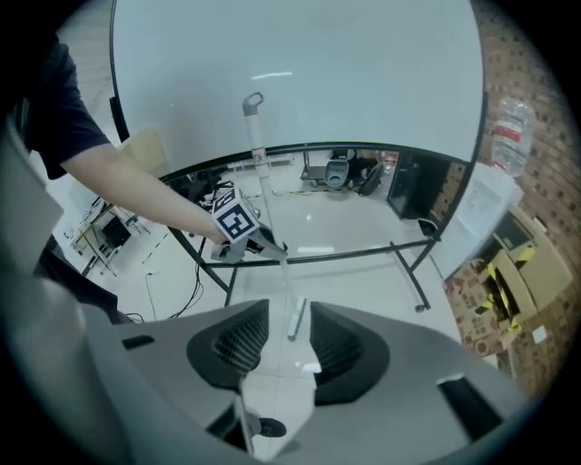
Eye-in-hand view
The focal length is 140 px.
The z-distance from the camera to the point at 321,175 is 1.812 m.
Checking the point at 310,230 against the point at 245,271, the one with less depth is the point at 245,271.
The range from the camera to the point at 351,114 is 0.242 m.
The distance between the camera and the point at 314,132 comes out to 0.272 m.
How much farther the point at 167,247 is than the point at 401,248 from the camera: 0.858 m.
